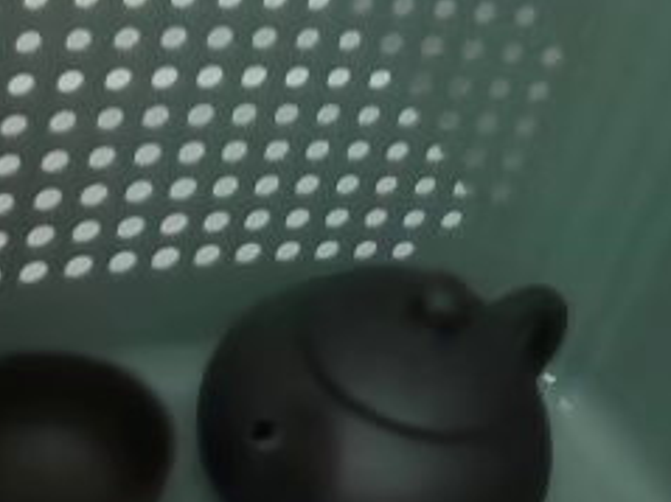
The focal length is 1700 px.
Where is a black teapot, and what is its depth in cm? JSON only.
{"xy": [371, 408], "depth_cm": 35.6}
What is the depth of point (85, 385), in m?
0.367
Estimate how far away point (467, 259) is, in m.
0.421
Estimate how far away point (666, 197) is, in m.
0.417
